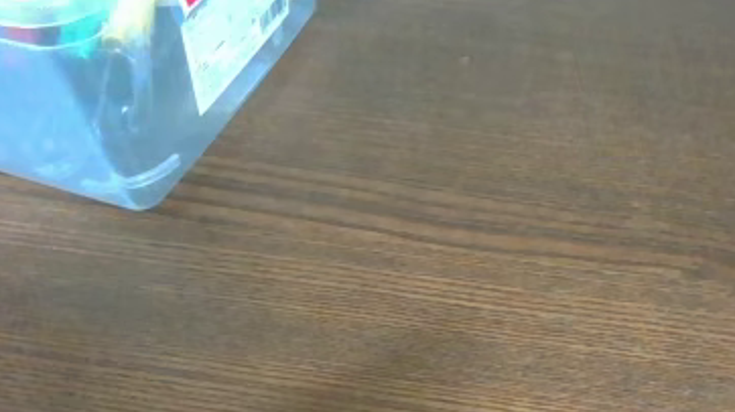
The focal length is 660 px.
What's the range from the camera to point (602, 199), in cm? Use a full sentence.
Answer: The distance between the camera and point (602, 199) comes out to 27.7 centimetres.
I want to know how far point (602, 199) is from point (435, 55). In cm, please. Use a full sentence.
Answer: The distance separating point (602, 199) and point (435, 55) is roughly 12.1 centimetres.
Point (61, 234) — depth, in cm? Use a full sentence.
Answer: As far as I can tell, point (61, 234) is 27.4 centimetres from the camera.
